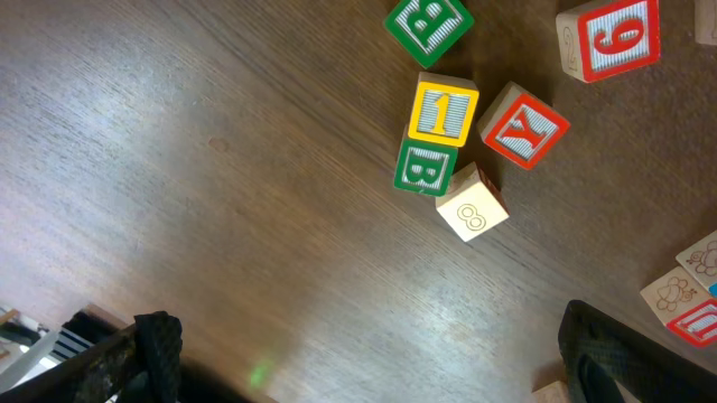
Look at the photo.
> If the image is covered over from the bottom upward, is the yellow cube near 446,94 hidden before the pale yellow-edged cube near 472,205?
no
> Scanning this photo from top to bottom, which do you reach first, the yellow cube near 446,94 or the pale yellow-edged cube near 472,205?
the yellow cube
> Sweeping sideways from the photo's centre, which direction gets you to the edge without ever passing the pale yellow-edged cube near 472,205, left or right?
left
